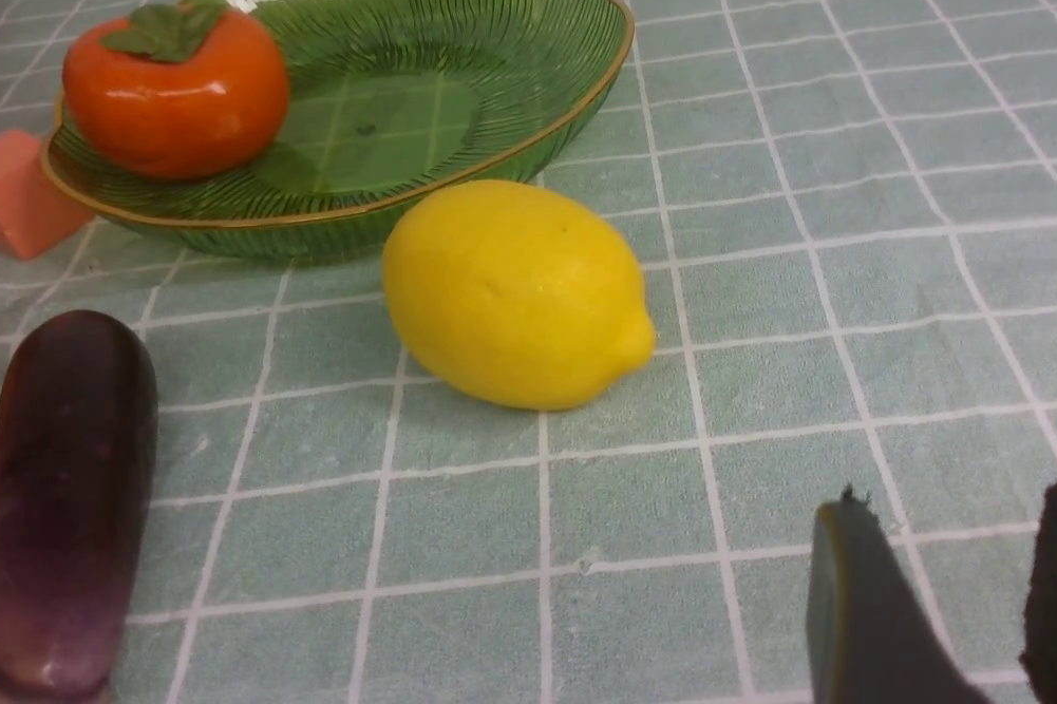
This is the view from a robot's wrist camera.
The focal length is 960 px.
[request] Test: the lemon width greater than 0.2 m?
A. Yes
B. No
[reply] B. No
